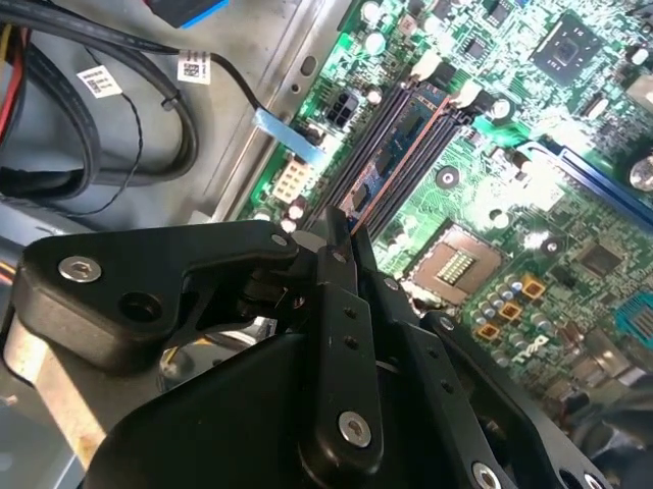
<question>Depth order question: does point <391, 172> come after point <372, 127> going away from the camera?</question>
<answer>no</answer>
<question>Could you estimate how far point <345, 121> is from the camera? (Unit: cm) Number only.</question>
<answer>17.8</answer>
<question>Which is nearer in depth, point <539, 318> or point <113, 85>?</question>
<answer>point <113, 85></answer>
<question>Please give distance of point <345, 121> from point <372, 127>. (Unit: cm) Number only.</question>
<answer>1.4</answer>
